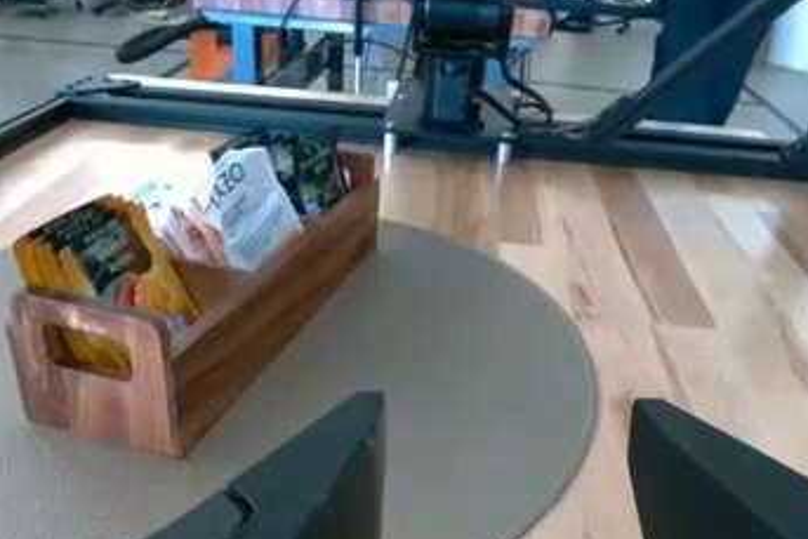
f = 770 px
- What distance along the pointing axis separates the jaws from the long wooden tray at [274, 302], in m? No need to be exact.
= 0.26
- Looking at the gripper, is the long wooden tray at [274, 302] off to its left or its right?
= left
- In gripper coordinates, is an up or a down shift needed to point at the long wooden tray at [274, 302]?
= down
